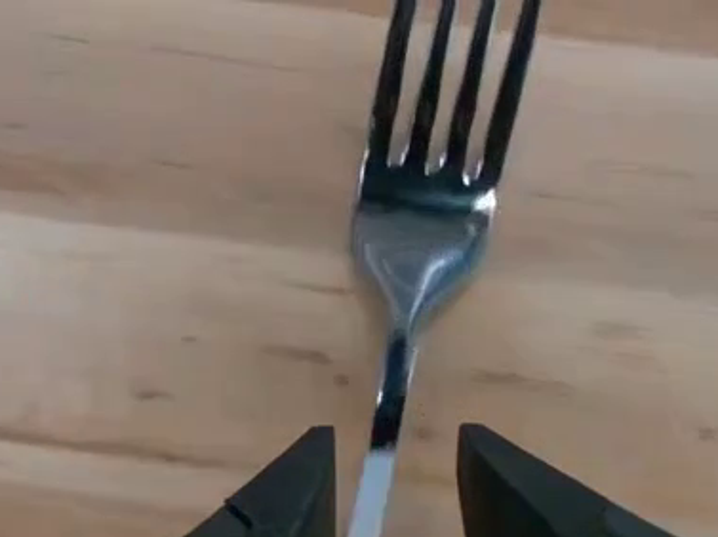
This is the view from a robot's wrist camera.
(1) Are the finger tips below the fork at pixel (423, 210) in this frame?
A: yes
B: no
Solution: A
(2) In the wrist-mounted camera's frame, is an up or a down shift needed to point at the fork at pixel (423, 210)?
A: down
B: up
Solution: B
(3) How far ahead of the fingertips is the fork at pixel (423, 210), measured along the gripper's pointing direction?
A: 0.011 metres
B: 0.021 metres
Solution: B
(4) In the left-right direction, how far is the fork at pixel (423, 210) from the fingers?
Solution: Right: 0.004 metres.
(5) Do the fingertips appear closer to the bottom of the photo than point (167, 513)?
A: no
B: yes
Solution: A
